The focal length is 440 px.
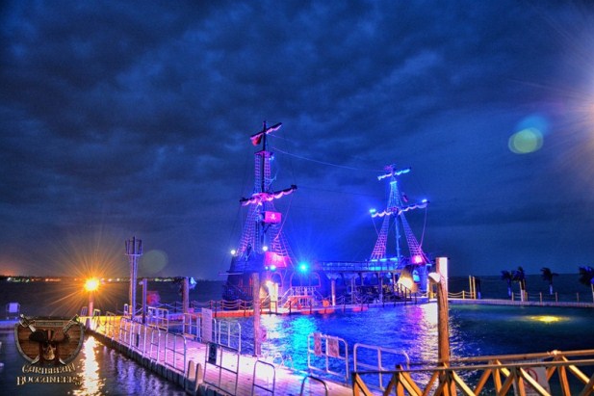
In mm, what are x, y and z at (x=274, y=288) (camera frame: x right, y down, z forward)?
(-2757, 11300, 54809)

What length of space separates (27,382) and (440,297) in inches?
590

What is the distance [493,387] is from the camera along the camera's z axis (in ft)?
53.1

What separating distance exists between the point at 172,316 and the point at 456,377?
108ft

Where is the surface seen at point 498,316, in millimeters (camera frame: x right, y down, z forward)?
(20697, 12207, 45252)

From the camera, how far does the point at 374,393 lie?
38.1 ft

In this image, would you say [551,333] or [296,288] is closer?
[551,333]

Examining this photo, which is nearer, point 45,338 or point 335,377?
point 45,338

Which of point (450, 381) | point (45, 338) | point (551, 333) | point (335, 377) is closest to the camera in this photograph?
point (450, 381)

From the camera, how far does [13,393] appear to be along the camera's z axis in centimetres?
1494

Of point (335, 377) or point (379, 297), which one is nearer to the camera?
point (335, 377)

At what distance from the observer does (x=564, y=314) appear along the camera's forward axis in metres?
44.8

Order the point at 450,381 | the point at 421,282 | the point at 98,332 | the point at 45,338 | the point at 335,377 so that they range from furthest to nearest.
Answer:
the point at 421,282 > the point at 98,332 > the point at 335,377 > the point at 45,338 > the point at 450,381

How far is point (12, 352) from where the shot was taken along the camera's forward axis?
21917 millimetres

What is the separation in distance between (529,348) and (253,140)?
4774 cm

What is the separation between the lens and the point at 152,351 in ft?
63.1

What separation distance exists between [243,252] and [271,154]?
15.3 meters

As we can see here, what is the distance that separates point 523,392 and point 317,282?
57.1 m

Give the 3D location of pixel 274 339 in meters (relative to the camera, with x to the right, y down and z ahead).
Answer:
(-1.44, 9.23, 28.67)

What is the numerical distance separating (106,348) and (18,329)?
411 inches

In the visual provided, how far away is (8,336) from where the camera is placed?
2639 centimetres

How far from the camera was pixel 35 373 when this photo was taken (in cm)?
1704

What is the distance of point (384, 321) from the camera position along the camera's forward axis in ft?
135
